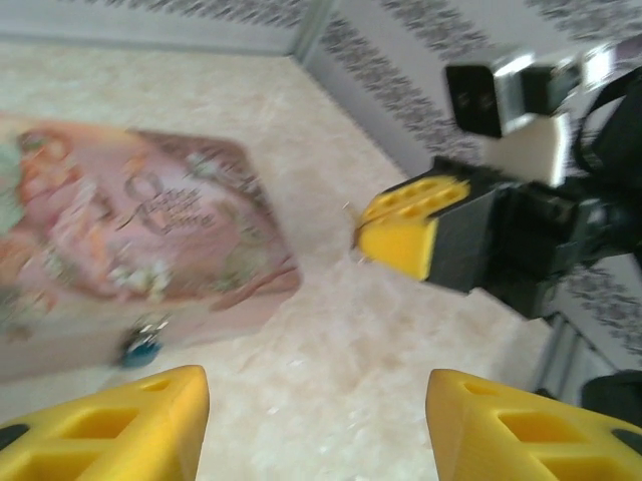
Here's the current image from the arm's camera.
Let me know the depth of the surface at x=335, y=439. Tell me briefly. Answer: 351mm.
Work out which of the surface at x=103, y=280 and the surface at x=524, y=379 is closer to the camera. Tell me briefly. Answer: The closer one is the surface at x=103, y=280.
Does the surface at x=85, y=56 or the surface at x=396, y=43 sit farther from the camera? Tell me briefly. Answer: The surface at x=396, y=43 is the more distant one.
Can you tell how far the surface at x=273, y=403 is from the camera? Tell me briefly. Answer: It's 345mm away.
What's the depth to the surface at x=43, y=322? Tell me briefly. Answer: That's 219mm.
